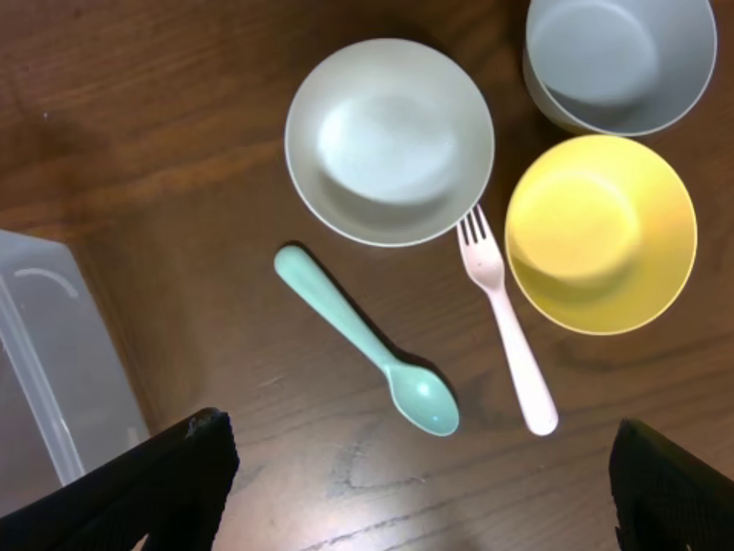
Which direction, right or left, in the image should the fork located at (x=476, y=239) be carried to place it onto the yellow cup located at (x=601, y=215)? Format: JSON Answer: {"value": "right"}
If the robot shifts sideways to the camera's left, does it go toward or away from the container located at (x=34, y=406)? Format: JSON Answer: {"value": "toward"}
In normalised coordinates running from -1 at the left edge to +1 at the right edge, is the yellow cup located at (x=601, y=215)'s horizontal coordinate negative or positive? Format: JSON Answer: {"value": "positive"}
